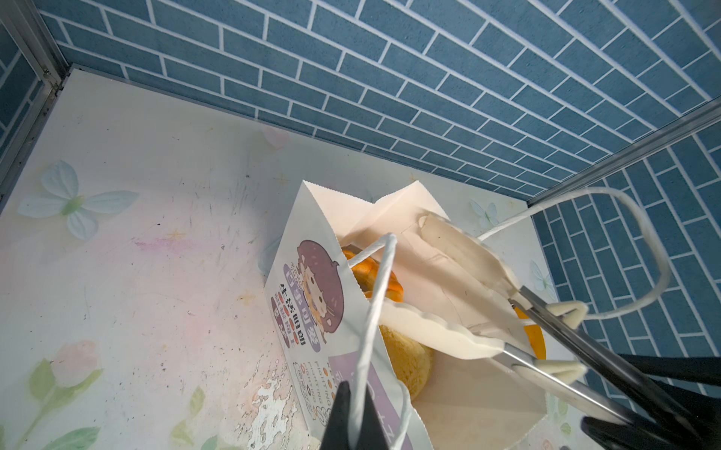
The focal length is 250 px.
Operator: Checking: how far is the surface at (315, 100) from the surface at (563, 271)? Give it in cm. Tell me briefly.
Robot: About 84.5cm apart.
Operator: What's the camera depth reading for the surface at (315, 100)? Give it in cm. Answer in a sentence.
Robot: The camera is 50.4cm from the surface at (315, 100).
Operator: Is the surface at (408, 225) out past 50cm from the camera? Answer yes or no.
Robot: no
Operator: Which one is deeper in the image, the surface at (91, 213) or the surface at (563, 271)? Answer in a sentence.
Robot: The surface at (563, 271) sits farther back.
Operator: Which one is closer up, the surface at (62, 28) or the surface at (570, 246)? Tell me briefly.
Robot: The surface at (62, 28), by the look of it.
